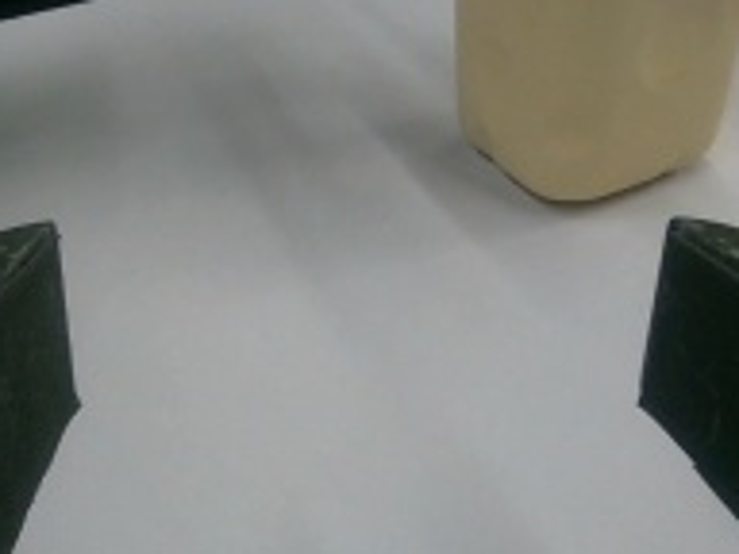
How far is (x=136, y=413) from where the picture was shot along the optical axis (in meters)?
0.258

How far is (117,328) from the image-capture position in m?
0.288

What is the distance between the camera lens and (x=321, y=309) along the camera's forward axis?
0.955ft

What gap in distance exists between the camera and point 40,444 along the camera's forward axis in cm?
9.2

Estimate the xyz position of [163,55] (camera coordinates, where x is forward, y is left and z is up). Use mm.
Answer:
(463, 116, 124)

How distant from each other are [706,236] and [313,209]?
0.823ft

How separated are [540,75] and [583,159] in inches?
1.39

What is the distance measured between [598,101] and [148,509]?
19.9cm

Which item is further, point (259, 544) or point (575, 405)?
point (575, 405)

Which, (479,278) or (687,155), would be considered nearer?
(479,278)

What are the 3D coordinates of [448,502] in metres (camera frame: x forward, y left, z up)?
(0.227, -0.021, -0.061)

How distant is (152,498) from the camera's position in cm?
23.2

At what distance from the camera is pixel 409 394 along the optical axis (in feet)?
0.847

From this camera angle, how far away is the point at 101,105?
0.422m

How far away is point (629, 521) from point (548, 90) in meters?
0.149

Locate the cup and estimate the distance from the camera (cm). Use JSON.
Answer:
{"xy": [602, 13], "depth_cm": 27.4}

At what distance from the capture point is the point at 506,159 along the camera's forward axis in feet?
1.102

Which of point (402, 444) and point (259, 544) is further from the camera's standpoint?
point (402, 444)
